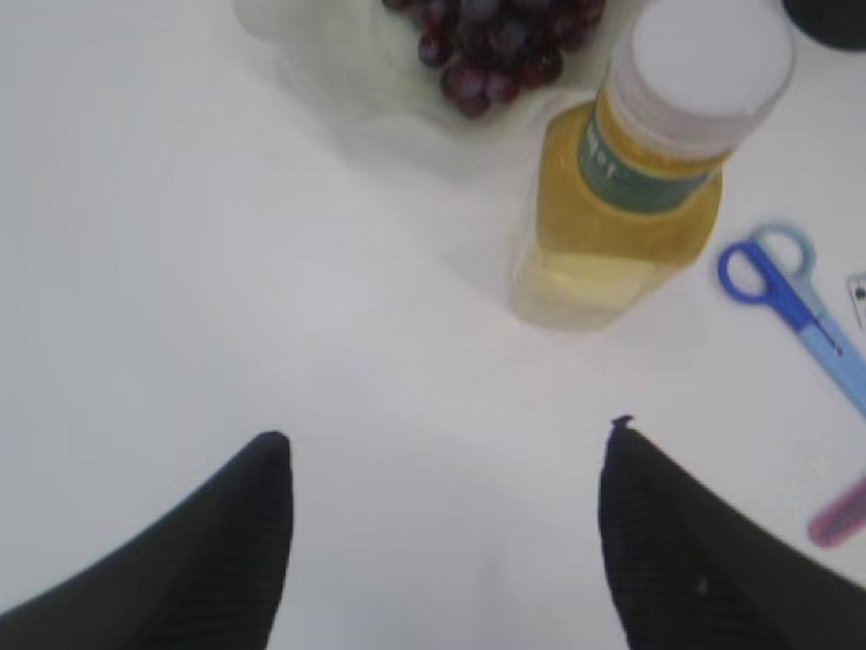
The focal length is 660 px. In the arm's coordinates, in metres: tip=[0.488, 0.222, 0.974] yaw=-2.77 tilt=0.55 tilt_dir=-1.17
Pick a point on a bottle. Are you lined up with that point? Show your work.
Bottle: pixel (629, 176)
Going straight down, the gripper lands at: (447, 446)
Offset right in the picture ≈ 0.049 m
Offset up in the picture ≈ 0.075 m
Picture right, in the arm's axes = (cos(yaw), sin(yaw)) = (cos(-2.77), sin(-2.77)) = (-0.932, -0.363)
Picture up, in the arm's axes = (-sin(yaw), cos(yaw)) = (0.363, -0.932)
Move = offset right * picture right + offset up * picture up = 0.049 * (-0.932, -0.363) + 0.075 * (0.363, -0.932) = (-0.018, -0.088) m
Target = tip + move = (0.488, 0.222) + (-0.018, -0.088) = (0.470, 0.134) m
Length of the move = sqrt((-0.018)^2 + (-0.088)^2) = 0.090 m
Lined up (within 0.02 m)? 0.090 >= 0.02, so no
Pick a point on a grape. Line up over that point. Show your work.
Grape: pixel (435, 46)
Going straight down, the gripper lands at: (447, 446)
Offset right in the picture ≈ -0.008 m
Offset up in the picture ≈ 0.206 m
Picture right, in the arm's axes = (cos(yaw), sin(yaw)) = (cos(-2.77), sin(-2.77)) = (-0.932, -0.363)
Picture up, in the arm's axes = (-sin(yaw), cos(yaw)) = (0.363, -0.932)
Move = offset right * picture right + offset up * picture up = -0.008 * (-0.932, -0.363) + 0.206 * (0.363, -0.932) = (0.082, -0.189) m
Target = tip + move = (0.488, 0.222) + (0.082, -0.189) = (0.570, 0.033) m
Length of the move = sqrt(0.082^2 + (-0.189)^2) = 0.206 m
Lined up before the move (within 0.02 m)? 0.206 >= 0.02, so no
